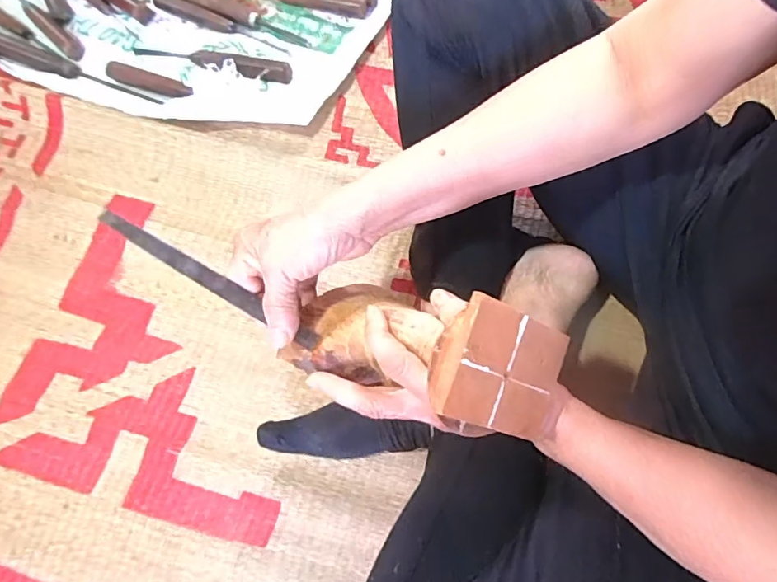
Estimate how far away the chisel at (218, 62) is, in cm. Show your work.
Endpoints: (132, 47), (291, 74)
Physical span ≈ 18.9 cm
Span in pixels = √((291 - 132)² + (74 - 47)²) = 161 px
Focal length ≈ 500 px
Distance from the camera = focal length · physical span / span in pixels = 500 · 18.9 / 161 = 58.7 cm
